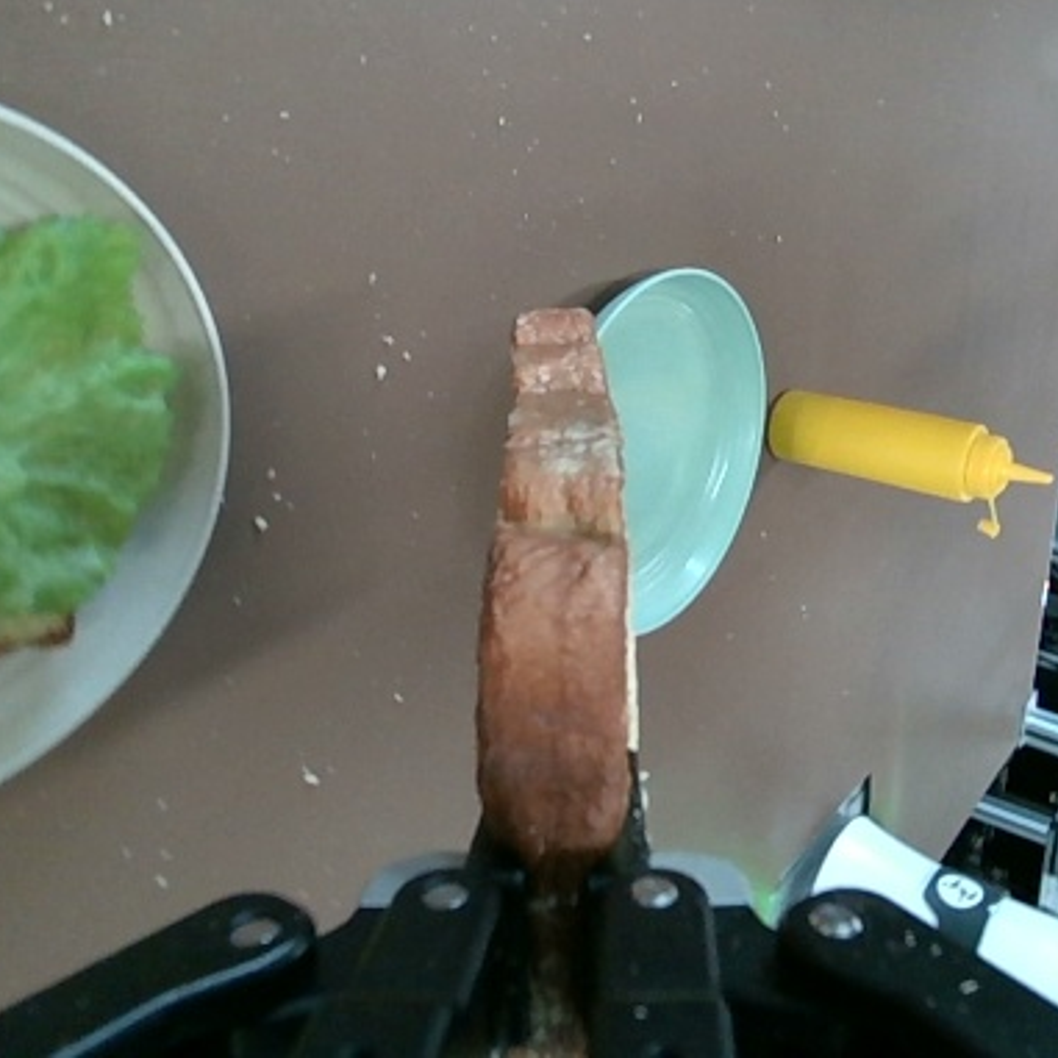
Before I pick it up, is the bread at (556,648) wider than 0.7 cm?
Yep.
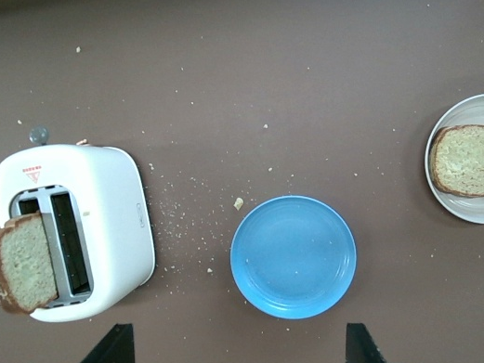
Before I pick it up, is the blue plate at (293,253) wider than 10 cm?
Yep.
